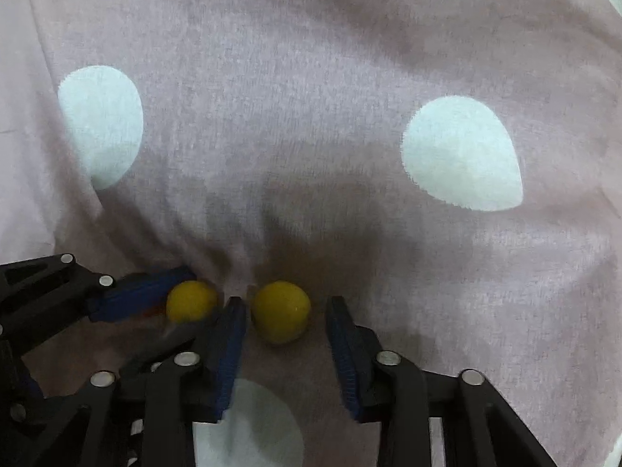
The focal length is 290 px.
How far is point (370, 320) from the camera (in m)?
0.114
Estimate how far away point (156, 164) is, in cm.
13.3
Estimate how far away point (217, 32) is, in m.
0.119
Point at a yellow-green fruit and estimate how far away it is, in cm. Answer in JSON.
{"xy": [280, 307], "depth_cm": 11.3}
